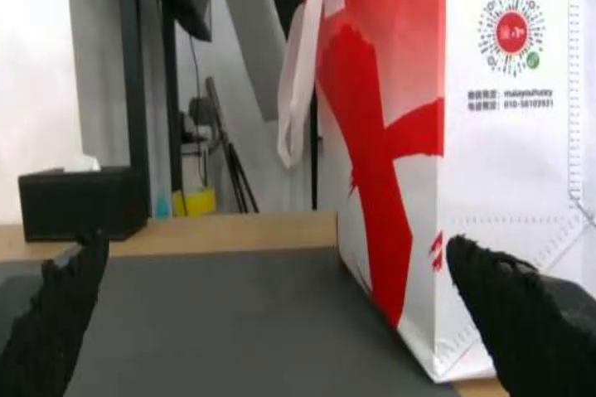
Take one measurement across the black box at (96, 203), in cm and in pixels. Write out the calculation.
Actual size ≈ 22.3 cm
Endpoints: (21, 205), (147, 203)
Size in pixels = √((147 - 21)² + (205 - 203)²) = 126 px
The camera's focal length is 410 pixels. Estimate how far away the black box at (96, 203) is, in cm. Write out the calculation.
Depth = focal length · actual size / size in pixels = 410 · 22.3 / 126 = 72.6 cm
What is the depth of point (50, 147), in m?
0.88
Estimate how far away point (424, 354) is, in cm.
30.4
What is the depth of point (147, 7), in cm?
111.9
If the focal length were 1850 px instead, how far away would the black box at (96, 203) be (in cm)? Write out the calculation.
Depth = focal length · actual size / size in pixels = 1850 · 22.3 / 126 = 327.4 cm
